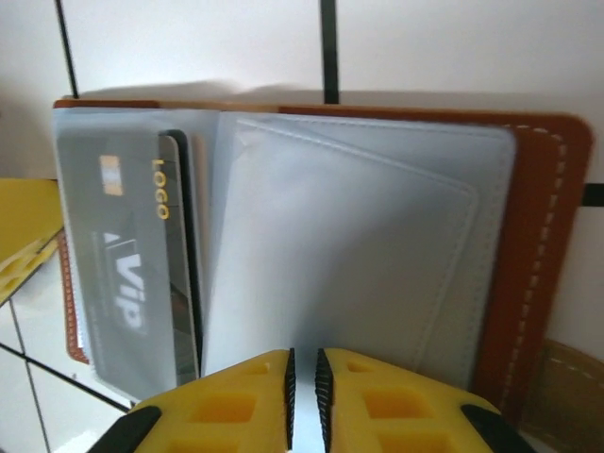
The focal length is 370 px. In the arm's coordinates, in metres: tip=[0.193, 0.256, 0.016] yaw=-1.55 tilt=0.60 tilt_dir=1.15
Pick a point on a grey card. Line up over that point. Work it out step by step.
Grey card: pixel (124, 284)
Going straight down, the gripper lands at: (312, 365)
Offset right in the picture ≈ -0.060 m
Offset up in the picture ≈ 0.014 m
Picture right, in the arm's axes = (cos(yaw), sin(yaw)) = (cos(-1.55), sin(-1.55)) = (0.021, -1.000)
Picture up, in the arm's axes = (-sin(yaw), cos(yaw)) = (1.000, 0.021)
Move = offset right * picture right + offset up * picture up = -0.060 * (0.021, -1.000) + 0.014 * (1.000, 0.021) = (0.013, 0.060) m
Goal = tip + move = (0.193, 0.256) + (0.013, 0.060) = (0.206, 0.316) m
Distance to move = sqrt(0.013^2 + 0.060^2) = 0.061 m
Lined up before moving (within 0.02 m)? 0.061 >= 0.02, so no
